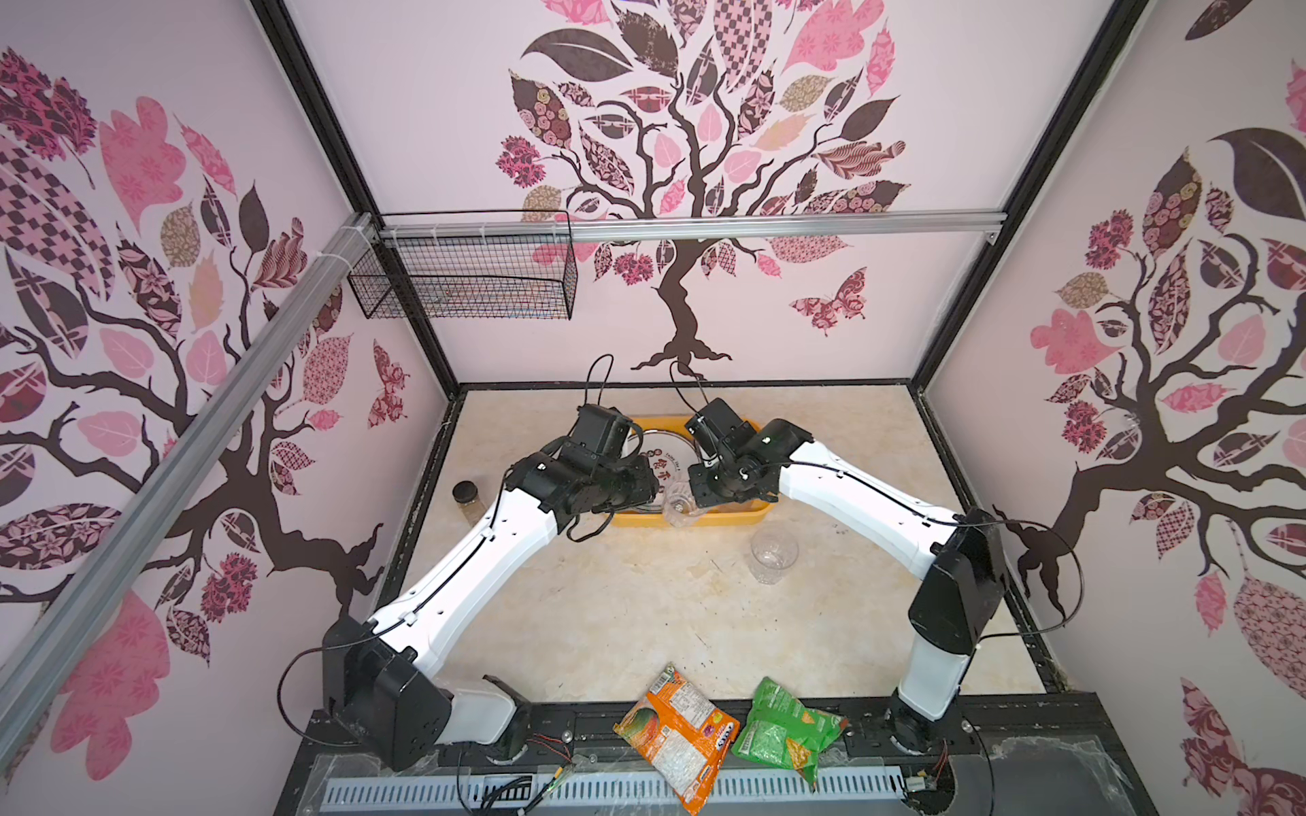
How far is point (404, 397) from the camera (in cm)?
106.3
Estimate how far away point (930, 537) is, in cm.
47.8
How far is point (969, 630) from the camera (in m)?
0.47
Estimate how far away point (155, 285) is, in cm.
54.6
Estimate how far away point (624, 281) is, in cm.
106.9
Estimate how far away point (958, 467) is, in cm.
113.4
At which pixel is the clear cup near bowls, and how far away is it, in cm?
(772, 553), 94.4 cm
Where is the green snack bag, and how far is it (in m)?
(781, 731), 0.713 m
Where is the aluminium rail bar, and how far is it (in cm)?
(148, 519), 50.8 cm
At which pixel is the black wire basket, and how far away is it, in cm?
(521, 265), 96.3 cm
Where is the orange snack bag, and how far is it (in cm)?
(685, 736), 73.0 cm
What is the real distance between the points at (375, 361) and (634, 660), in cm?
74.9
